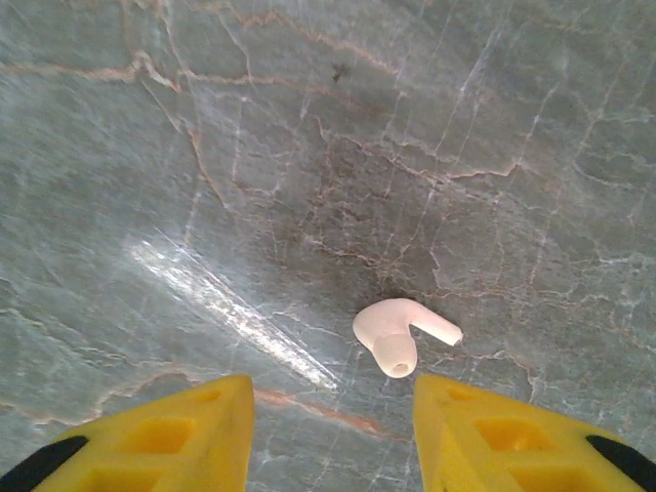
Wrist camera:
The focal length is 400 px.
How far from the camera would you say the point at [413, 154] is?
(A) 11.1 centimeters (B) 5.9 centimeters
A
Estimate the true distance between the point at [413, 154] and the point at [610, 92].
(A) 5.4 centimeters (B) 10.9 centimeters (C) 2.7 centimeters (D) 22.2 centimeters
A
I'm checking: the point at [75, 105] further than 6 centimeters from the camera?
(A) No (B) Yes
B
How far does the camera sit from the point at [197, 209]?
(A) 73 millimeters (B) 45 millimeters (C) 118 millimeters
C
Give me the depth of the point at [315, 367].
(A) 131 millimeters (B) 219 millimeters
A
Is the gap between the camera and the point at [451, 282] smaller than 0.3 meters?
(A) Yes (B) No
A
